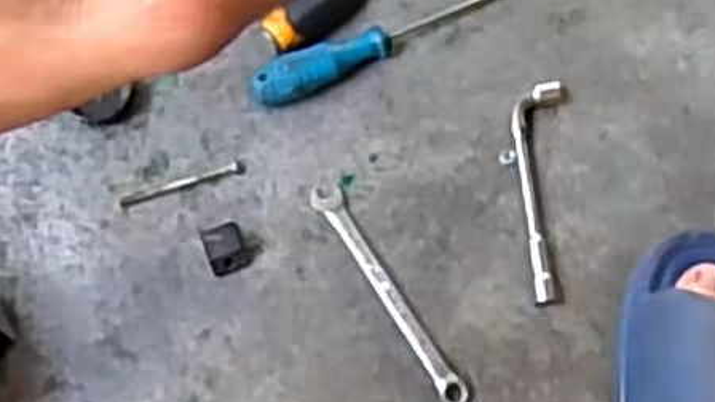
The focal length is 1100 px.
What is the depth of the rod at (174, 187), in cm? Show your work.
Edge pixels: (118, 205), (245, 165)
Actual span ≈ 8.6 cm
Span in the image = √((245 − 118)² + (205 − 165)²) = 133 px
Depth = focal length × actual span ÷ span in the image = 1100 × 8.6 ÷ 133 = 71.1 cm
